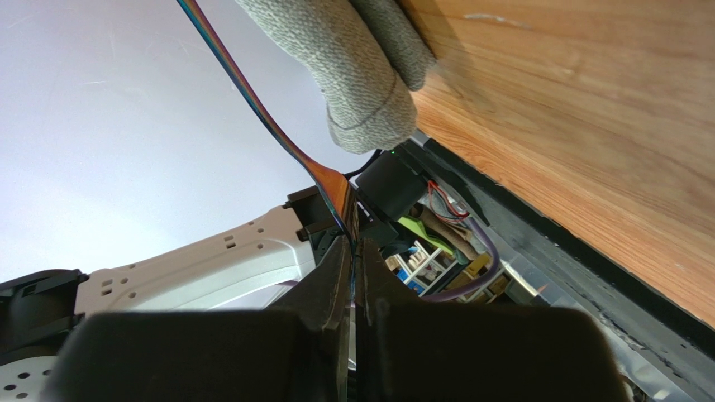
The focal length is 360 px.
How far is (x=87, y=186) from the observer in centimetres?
56.8

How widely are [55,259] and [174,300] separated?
0.465 metres

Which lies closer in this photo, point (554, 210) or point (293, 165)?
point (554, 210)

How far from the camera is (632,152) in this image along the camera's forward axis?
0.229 feet

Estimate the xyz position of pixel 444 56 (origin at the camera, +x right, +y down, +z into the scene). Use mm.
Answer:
(28, -43, 108)

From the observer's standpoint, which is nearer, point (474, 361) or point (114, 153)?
point (474, 361)

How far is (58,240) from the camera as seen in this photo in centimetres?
59.3

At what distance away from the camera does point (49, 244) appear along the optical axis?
23.28 inches

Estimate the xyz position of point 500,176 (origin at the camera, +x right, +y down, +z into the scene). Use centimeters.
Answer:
(7.3, -1.2, 17.7)

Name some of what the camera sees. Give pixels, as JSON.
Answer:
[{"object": "fork", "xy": [273, 128]}]

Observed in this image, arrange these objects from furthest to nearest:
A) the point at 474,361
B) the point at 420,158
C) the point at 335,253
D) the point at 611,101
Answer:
1. the point at 420,158
2. the point at 335,253
3. the point at 611,101
4. the point at 474,361

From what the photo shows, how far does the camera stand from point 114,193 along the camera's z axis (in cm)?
58.8

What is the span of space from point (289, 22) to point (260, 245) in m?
0.272

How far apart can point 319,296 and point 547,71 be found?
6.8 cm

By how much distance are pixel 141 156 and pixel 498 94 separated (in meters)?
0.611

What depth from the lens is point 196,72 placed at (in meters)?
0.540

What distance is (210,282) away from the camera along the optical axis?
317mm

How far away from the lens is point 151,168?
1.939 ft
